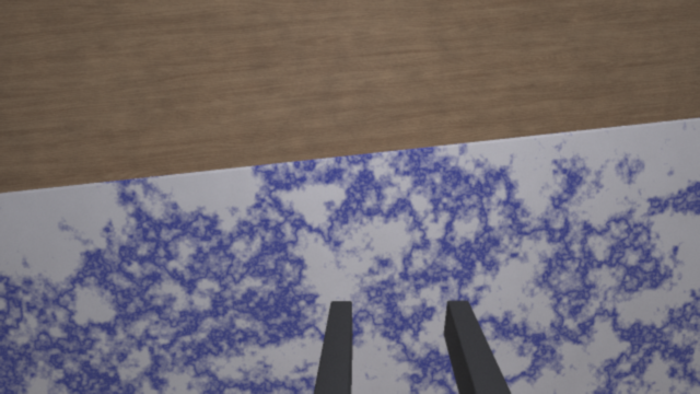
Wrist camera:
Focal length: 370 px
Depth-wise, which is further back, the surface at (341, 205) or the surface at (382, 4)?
surface at (382, 4)
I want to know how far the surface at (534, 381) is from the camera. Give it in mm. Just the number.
357
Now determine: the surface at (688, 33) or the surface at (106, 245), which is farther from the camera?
surface at (688, 33)
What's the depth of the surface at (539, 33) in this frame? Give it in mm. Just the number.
947
